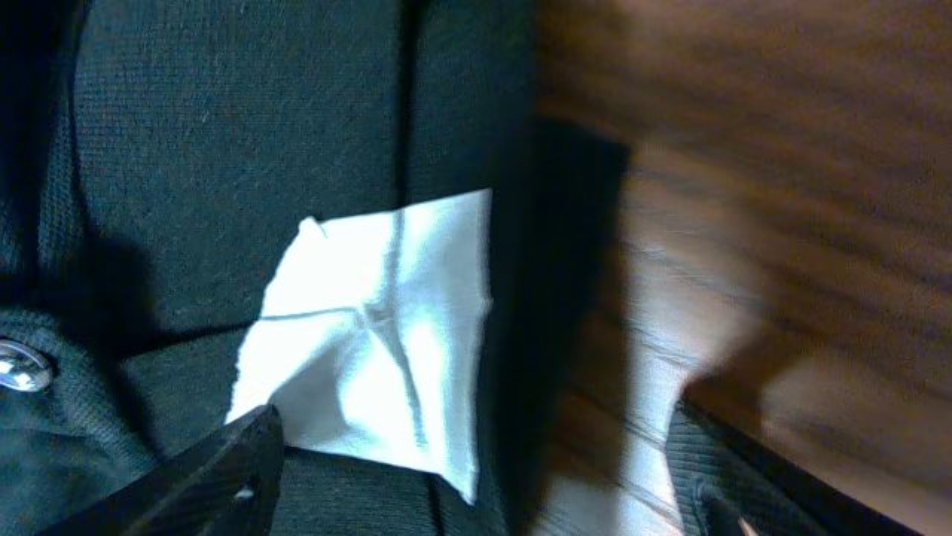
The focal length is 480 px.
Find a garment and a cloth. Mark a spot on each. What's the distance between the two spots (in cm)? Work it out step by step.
Garment: at (216, 119), depth ~ 8.3 cm
Cloth: at (359, 355), depth ~ 8.8 cm
Offset across the image ~ 4.8 cm
Depth offset = 8.8 - 8.3 = 0.5 cm
Distance = sqrt(offset across the image**2 + depth offset**2) = sqrt(4.8**2 + 0.5**2) = 4.8 cm
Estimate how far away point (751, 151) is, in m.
0.077
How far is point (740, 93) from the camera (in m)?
0.076
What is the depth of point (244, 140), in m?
0.084
